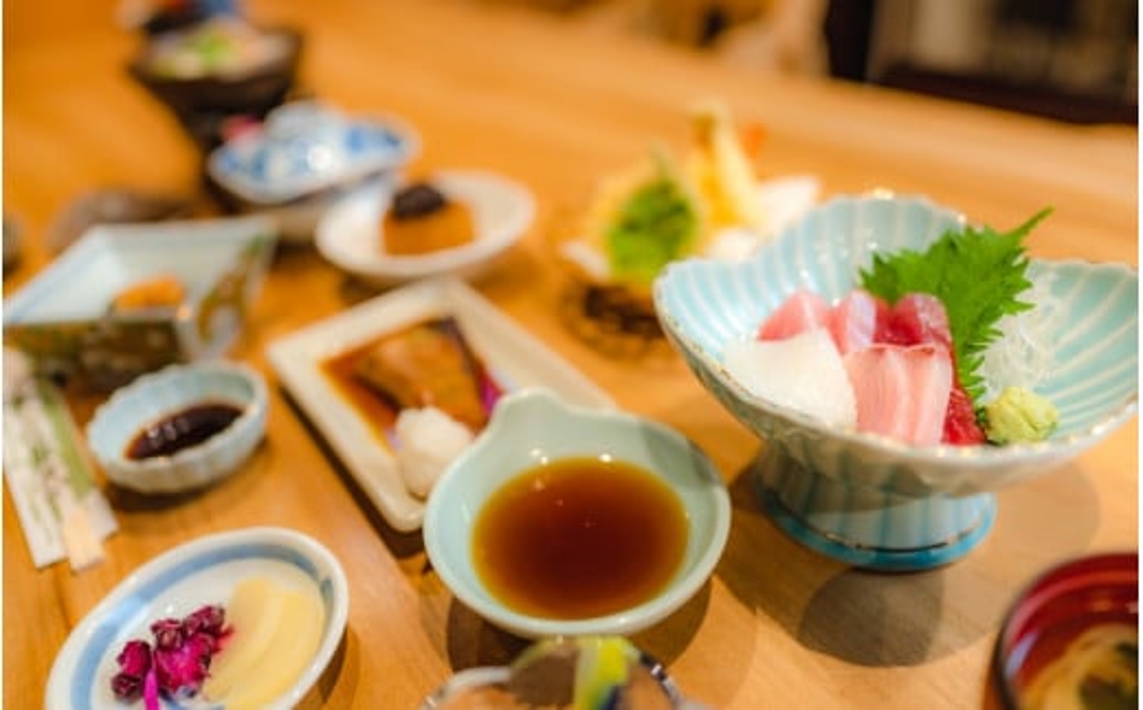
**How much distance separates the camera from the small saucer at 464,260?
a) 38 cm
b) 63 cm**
b) 63 cm

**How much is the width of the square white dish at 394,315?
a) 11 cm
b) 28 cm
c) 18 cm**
a) 11 cm

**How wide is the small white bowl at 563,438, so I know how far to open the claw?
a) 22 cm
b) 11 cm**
b) 11 cm

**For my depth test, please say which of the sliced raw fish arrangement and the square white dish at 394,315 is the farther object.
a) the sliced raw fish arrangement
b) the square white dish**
b) the square white dish

